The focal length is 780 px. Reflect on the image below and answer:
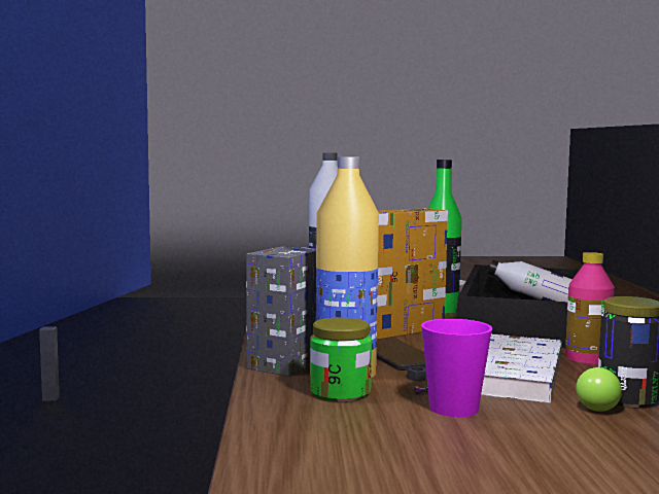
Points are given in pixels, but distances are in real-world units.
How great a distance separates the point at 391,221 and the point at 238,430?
53.2 centimetres

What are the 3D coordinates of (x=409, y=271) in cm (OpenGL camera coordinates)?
(13.8, -4.2, -134.9)

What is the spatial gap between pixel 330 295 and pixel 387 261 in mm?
262

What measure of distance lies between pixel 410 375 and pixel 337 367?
15.2 centimetres

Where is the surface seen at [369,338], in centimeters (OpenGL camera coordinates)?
(5.2, -11.9, -101.7)

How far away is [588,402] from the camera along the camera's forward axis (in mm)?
961

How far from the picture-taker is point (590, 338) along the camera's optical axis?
1.187 meters

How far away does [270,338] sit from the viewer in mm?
1117

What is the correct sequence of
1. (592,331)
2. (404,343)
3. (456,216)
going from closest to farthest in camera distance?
1. (592,331)
2. (404,343)
3. (456,216)

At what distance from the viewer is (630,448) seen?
0.857 meters

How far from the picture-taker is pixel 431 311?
139.0 cm

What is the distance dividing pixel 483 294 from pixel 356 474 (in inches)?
37.34

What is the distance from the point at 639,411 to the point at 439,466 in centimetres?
32.8

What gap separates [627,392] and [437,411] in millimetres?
246

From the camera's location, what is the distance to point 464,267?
213.1 cm

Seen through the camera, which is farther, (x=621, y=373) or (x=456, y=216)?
(x=456, y=216)

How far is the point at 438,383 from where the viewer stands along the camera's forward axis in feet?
3.116

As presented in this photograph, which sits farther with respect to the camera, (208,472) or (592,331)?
(208,472)

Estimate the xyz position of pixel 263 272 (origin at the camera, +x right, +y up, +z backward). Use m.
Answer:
(-0.095, -0.036, -1.111)

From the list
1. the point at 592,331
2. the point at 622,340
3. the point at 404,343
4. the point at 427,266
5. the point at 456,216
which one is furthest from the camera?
the point at 456,216

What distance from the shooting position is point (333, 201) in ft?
3.520

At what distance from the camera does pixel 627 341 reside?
97.7 centimetres
